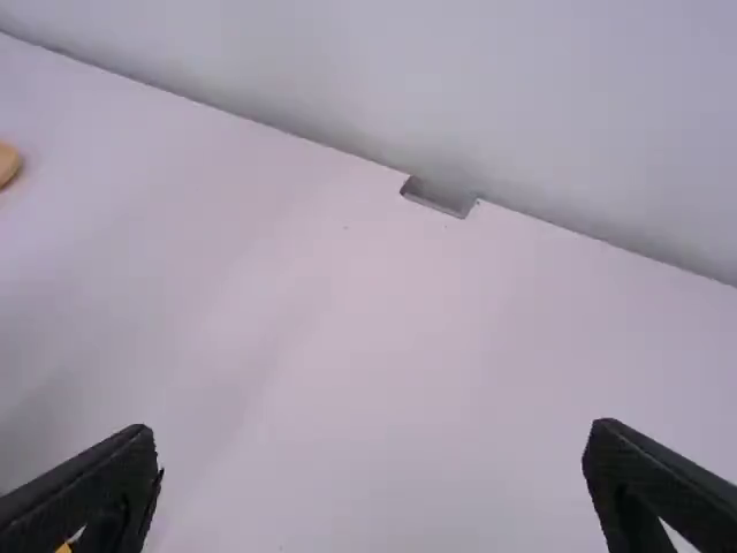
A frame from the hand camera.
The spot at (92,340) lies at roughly 321 millimetres from the camera.
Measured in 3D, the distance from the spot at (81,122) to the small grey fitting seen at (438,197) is 390 millimetres.
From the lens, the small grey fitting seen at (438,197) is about 410 millimetres away.
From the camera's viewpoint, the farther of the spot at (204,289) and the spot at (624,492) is the spot at (204,289).
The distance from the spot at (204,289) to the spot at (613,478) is 317 millimetres.
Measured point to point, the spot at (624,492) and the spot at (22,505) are 96 millimetres apart.
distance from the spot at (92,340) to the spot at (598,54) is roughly 400 millimetres
